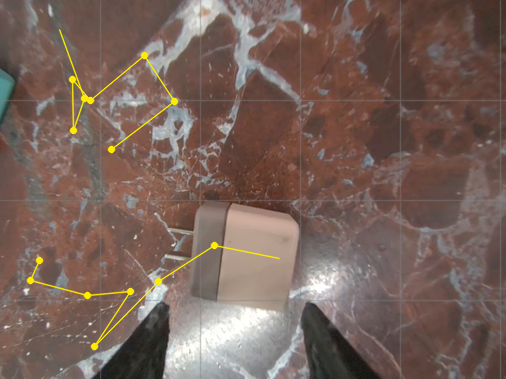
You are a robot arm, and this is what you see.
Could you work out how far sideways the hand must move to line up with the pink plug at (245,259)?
right by 0.7 cm

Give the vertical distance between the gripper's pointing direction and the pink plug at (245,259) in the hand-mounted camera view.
up by 1.7 cm

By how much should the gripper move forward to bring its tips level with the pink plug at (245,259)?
1.2 cm

